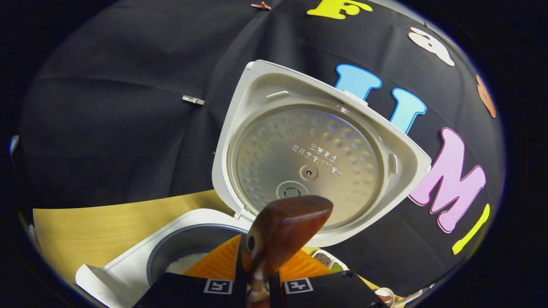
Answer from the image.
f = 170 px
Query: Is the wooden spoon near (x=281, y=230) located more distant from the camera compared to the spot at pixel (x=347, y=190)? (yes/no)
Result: no
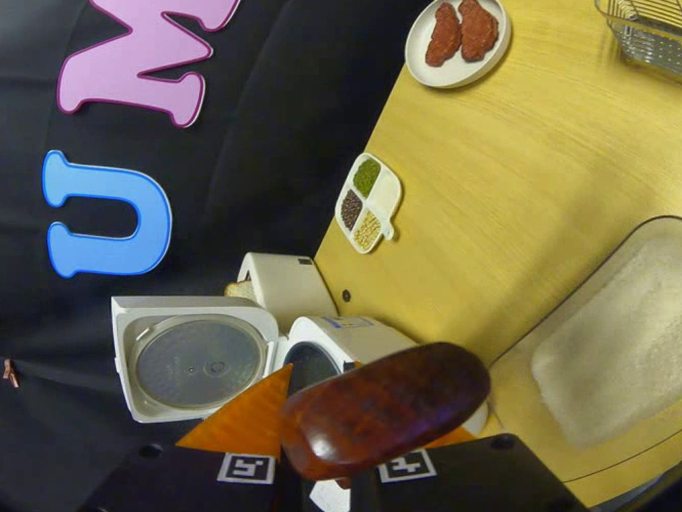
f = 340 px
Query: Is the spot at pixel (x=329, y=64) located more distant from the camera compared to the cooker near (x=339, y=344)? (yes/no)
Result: yes
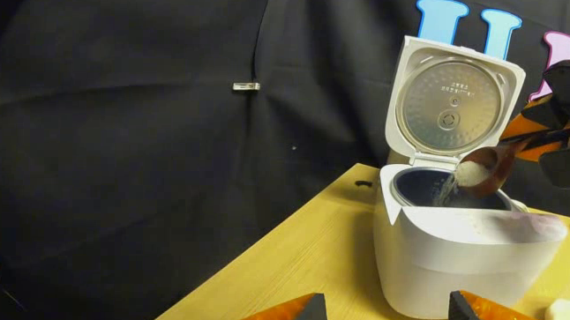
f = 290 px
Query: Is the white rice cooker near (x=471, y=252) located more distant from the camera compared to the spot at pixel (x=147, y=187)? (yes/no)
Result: no
